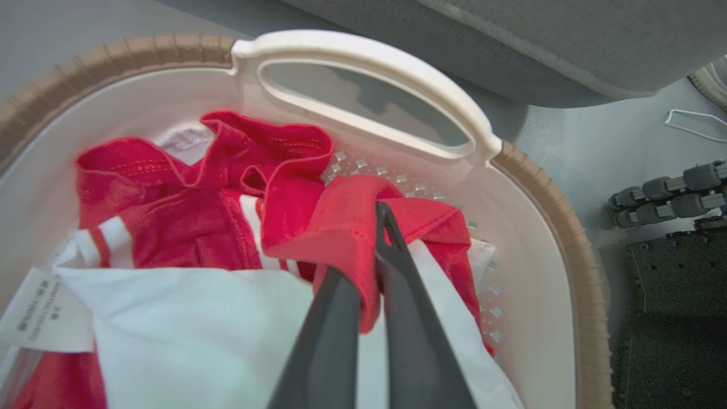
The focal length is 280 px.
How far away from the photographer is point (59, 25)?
25.1 cm
